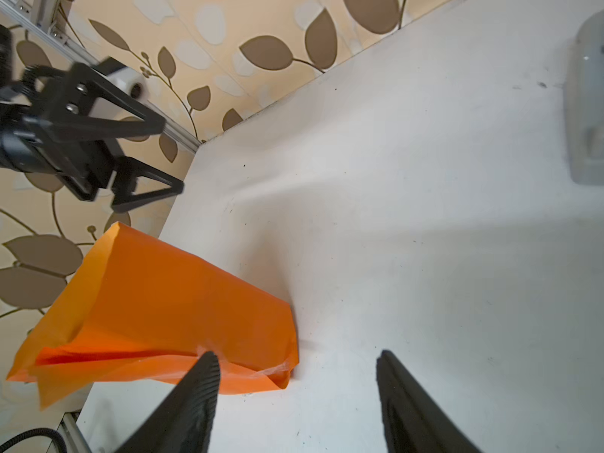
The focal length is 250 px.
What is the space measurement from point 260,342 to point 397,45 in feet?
1.47

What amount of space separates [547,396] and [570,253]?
0.09 metres

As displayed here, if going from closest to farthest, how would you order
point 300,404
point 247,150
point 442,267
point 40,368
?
point 40,368
point 442,267
point 300,404
point 247,150

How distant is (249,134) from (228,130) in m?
0.13

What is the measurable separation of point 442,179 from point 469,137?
0.05m

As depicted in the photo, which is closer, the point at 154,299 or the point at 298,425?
the point at 154,299

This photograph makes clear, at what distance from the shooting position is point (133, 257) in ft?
0.59

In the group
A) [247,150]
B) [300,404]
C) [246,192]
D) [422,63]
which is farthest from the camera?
[247,150]

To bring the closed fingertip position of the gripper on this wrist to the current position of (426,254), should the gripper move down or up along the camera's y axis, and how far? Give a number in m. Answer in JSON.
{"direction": "up", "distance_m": 0.024}

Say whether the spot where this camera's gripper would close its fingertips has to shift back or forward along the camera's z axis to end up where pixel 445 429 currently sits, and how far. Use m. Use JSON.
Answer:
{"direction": "back", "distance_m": 0.033}

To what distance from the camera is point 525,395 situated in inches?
6.62

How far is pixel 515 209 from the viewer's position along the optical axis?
213mm

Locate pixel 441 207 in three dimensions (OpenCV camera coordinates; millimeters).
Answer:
(136, -17, 251)

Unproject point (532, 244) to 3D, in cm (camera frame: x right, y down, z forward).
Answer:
(17.6, 1.2, 19.7)

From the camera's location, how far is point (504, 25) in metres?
0.29

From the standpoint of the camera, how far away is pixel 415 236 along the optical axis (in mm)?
255

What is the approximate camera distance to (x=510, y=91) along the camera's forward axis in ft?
0.84

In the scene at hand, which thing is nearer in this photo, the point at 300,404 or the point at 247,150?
the point at 300,404

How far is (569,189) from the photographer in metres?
0.20

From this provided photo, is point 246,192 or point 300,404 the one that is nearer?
point 300,404

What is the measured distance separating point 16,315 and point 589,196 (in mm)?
900

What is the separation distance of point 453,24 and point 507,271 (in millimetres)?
329

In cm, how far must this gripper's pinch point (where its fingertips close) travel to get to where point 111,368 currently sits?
14.1

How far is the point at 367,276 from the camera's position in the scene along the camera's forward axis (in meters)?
0.27

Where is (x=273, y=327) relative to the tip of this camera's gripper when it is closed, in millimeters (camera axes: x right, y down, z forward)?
(-27, 49, 168)

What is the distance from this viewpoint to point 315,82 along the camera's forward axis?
0.52 m

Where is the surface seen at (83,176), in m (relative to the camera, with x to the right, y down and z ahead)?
(-0.234, -0.050, 0.266)
